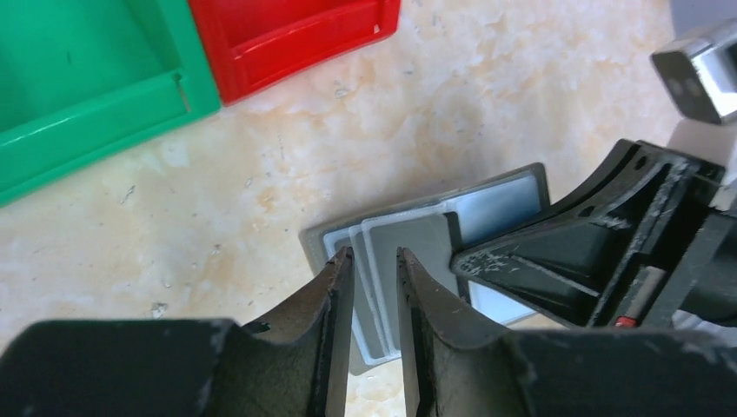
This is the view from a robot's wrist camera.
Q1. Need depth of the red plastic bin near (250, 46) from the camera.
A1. 184 millimetres

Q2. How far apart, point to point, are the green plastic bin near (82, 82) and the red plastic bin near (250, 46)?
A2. 88 millimetres

